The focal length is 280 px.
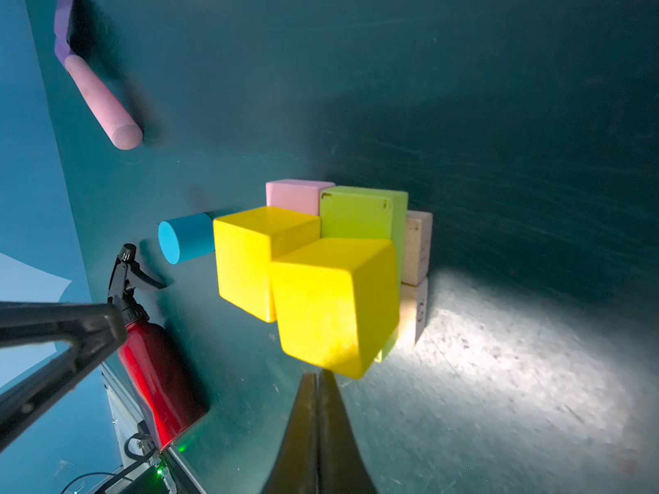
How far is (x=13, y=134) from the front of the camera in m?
0.39

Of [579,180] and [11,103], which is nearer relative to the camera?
[579,180]

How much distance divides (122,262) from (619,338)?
375 millimetres

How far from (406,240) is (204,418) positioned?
30.9cm

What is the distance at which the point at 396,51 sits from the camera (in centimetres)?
10.5

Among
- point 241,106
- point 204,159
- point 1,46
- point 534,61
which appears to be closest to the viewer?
point 534,61

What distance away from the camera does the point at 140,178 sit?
264mm

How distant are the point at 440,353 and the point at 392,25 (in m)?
0.13

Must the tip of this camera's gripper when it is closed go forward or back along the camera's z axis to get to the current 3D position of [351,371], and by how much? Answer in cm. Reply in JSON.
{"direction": "back", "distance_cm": 1.8}

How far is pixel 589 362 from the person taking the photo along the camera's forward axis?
99 mm

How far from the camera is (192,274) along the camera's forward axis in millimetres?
245

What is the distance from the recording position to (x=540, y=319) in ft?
0.34

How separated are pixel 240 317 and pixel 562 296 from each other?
0.623ft

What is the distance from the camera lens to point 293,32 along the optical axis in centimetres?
12.8

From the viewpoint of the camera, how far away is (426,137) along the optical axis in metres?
0.11

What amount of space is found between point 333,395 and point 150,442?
49.9cm

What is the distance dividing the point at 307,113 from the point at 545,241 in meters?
0.11

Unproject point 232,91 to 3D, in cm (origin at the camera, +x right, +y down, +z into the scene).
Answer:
(-6.0, -9.0, 16.1)

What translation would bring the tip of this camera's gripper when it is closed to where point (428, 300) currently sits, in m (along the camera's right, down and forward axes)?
(0.050, -0.023, 0.027)

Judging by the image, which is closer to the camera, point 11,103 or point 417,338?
point 417,338

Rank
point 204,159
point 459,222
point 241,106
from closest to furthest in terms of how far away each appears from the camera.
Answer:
point 459,222 → point 241,106 → point 204,159

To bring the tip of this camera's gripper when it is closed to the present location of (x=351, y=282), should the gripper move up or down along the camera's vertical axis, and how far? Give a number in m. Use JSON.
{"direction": "up", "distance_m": 0.035}

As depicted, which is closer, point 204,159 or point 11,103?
point 204,159

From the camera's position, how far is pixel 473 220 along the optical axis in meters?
0.11

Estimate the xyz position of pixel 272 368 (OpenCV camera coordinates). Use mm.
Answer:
(-42, 82, 205)

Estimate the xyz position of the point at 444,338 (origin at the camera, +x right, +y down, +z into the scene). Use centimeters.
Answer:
(4.8, 3.6, 12.5)

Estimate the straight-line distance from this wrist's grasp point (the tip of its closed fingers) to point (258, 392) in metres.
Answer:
0.15
